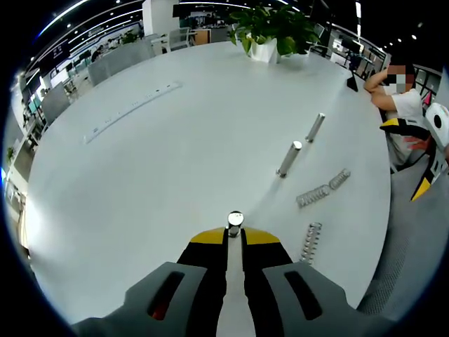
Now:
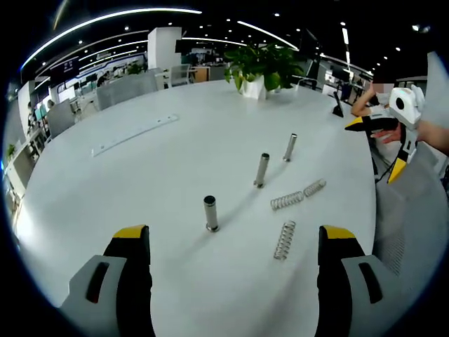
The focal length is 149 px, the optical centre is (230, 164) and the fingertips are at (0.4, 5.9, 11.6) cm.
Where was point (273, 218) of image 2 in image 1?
[299, 216]
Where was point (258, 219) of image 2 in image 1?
[284, 217]
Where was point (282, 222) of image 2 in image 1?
[308, 222]
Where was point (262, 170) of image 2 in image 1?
[289, 161]
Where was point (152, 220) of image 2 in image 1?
[166, 215]
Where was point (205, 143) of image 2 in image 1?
[213, 116]
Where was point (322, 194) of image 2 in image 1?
[346, 187]
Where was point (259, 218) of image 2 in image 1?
[285, 216]
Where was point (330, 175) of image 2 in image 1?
[353, 164]
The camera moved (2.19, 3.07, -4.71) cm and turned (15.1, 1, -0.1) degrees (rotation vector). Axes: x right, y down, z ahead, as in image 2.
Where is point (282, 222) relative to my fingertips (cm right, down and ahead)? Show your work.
In image 1: (308, 222)
Lens distortion: large, but it has little effect on this depth
Without the rotation = (308, 222) rotated by (-15.1, -1, 0.1) degrees = (316, 273)
Parallax in y = 273 - 222 = 51 px
Pixels from centre = 273 - 164 = 109 px
Depth = (focal length * move down - pixels from centre * move ahead) / parallax = (149 * 3.07 - 109 * (-4.71)) / 51 = (457.43 - (-513.39)) / 51 = 970.82 / 51 = 19.0 cm
Right of the camera: about 7.3 cm
Down from the camera: about 8.3 cm
Offset = (right, down, depth) - fingertips = (7.3, 8.3, 19.0) - (0.4, 5.9, 11.6) = (6.9, 2.4, 7.4) cm
Would the fingertips close on that exact spot? no
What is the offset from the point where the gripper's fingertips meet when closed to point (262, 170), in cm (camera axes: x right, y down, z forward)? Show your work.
In image 1: (289, 161)
Lens distortion: small
Without the rotation = (289, 161) rotated by (-15.1, -1, 0.1) degrees = (288, 201)
Parallax in y = 201 - 170 = 31 px
Pixels from centre = 201 - 164 = 37 px
Depth = (focal length * move down - pixels from centre * move ahead) / parallax = (149 * 3.07 - 37 * (-4.71)) / 31 = (457.43 - (-174.27)) / 31 = 631.7 / 31 = 20.4 cm
Right of the camera = (x - centre x) * depth / focal length = (262 - 230) * 20.4 / 149 = 4.4 cm
Down from the camera = (y - centre y) * depth / focal length = (170 - 164) * 20.4 / 149 = 0.8 cm
Offset = (right, down, depth) - fingertips = (4.4, 0.8, 20.4) - (0.4, 5.9, 11.6) = (4.0, -5.1, 8.8) cm
Would the fingertips close on that exact spot? no
